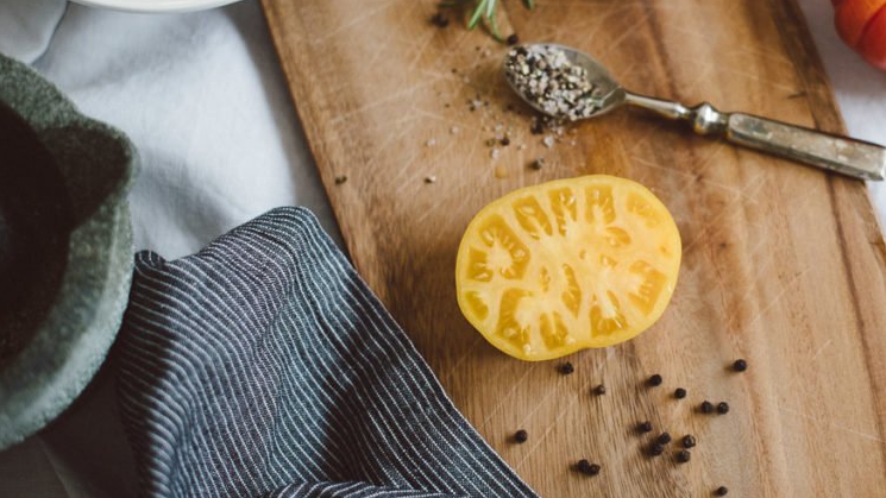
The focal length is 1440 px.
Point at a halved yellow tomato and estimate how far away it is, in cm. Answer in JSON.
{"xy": [567, 265], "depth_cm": 47.3}
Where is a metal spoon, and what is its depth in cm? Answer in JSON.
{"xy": [698, 115], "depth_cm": 49.8}
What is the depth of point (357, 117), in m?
0.505
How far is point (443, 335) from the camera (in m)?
0.489
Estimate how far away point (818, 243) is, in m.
0.501
